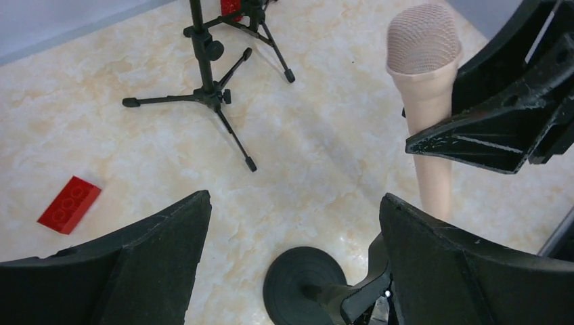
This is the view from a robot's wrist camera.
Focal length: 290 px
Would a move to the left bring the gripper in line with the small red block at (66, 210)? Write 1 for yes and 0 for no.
1
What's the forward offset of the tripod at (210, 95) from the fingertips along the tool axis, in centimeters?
The tripod at (210, 95): 25.2 cm.
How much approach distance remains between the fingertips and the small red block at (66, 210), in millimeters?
Roughly 98 mm.
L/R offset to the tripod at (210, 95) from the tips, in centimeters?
11.4 cm to the left, approximately.
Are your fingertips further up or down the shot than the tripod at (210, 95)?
The fingertips are further down in the shot.
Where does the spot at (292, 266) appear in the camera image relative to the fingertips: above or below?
In the camera image, the spot at (292, 266) is below the fingertips.
